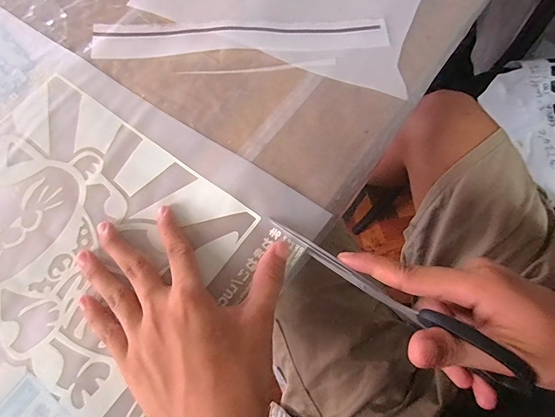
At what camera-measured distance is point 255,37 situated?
343 mm

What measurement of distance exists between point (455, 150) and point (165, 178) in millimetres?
337

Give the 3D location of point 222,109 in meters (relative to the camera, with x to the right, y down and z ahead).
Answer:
(-0.052, -0.090, 0.314)

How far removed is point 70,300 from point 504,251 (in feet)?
1.448

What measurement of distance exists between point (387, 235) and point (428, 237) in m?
0.649

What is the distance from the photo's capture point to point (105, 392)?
224mm

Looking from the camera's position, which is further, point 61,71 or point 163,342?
point 61,71

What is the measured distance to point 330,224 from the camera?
0.279m

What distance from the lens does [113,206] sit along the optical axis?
0.276 meters

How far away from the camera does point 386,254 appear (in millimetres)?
1121

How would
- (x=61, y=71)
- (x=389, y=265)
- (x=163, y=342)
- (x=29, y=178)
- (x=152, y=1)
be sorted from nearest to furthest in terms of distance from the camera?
1. (x=163, y=342)
2. (x=389, y=265)
3. (x=29, y=178)
4. (x=61, y=71)
5. (x=152, y=1)

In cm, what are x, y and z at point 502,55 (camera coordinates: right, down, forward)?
(51.0, -34.9, 84.3)

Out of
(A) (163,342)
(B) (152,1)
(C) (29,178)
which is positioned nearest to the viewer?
(A) (163,342)

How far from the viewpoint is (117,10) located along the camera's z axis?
0.355m

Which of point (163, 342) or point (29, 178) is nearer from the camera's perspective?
point (163, 342)

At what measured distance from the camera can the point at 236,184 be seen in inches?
11.16

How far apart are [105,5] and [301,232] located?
325 mm

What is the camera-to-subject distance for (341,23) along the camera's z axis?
0.356 metres

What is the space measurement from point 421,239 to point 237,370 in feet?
1.176

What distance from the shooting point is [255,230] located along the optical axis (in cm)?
27.1

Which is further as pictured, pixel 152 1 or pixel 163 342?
pixel 152 1

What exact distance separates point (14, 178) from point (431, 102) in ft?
1.536

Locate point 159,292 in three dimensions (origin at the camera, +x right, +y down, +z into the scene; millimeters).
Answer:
(-81, 57, 229)
